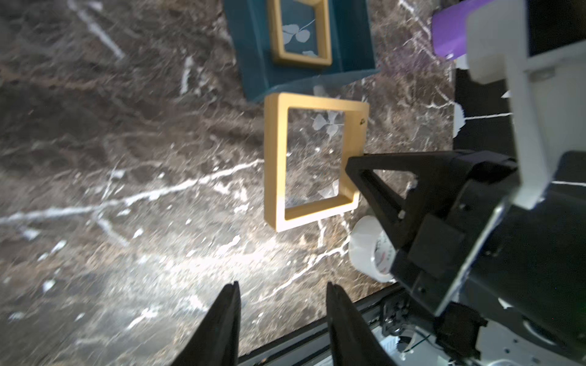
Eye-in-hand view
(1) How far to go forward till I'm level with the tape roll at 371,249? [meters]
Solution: 0.186
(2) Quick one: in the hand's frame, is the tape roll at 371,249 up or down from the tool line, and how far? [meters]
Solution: 0.160 down
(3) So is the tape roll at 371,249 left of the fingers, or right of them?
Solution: right
